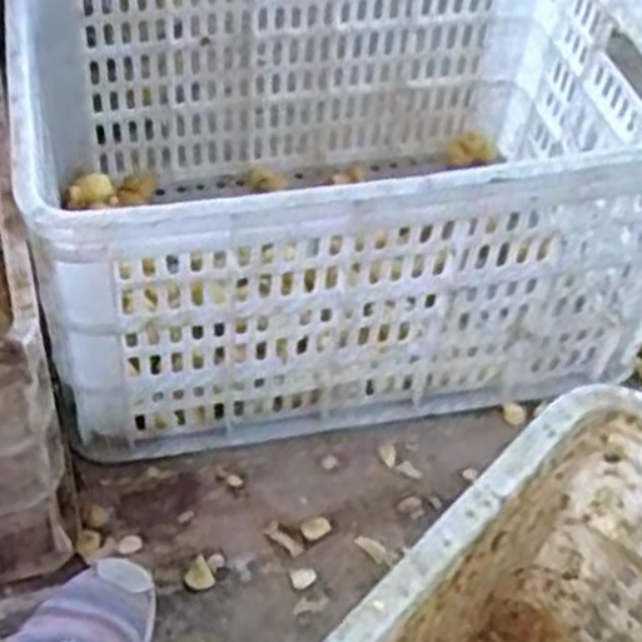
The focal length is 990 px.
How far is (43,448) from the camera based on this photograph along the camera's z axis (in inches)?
25.28

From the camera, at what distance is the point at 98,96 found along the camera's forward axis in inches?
36.92

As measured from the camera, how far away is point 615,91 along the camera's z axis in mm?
883

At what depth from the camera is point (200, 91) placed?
972 millimetres

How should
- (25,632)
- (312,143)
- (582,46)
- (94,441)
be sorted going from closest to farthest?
(25,632) < (94,441) < (582,46) < (312,143)

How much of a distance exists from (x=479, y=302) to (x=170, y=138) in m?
0.39

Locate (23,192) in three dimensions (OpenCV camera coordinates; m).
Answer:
(-0.191, -0.082, 0.614)

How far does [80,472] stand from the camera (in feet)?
2.64

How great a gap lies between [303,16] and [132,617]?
1.843 feet

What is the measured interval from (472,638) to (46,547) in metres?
0.31

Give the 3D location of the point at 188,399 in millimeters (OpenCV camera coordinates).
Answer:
(-106, 62, 783)

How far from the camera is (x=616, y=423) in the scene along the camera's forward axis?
547 millimetres

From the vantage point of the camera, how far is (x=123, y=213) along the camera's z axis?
60.5 cm

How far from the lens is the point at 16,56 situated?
675 mm

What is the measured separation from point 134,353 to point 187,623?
200mm

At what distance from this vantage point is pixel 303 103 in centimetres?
100.9

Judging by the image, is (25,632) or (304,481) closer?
(25,632)

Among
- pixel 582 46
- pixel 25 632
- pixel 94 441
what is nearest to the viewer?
pixel 25 632

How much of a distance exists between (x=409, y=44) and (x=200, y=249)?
1.482 feet

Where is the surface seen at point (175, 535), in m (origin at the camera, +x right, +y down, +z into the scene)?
(-0.115, 0.168, 0.785)

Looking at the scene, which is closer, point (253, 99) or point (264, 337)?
point (264, 337)

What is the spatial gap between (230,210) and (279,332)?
0.470ft

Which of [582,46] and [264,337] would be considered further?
[582,46]
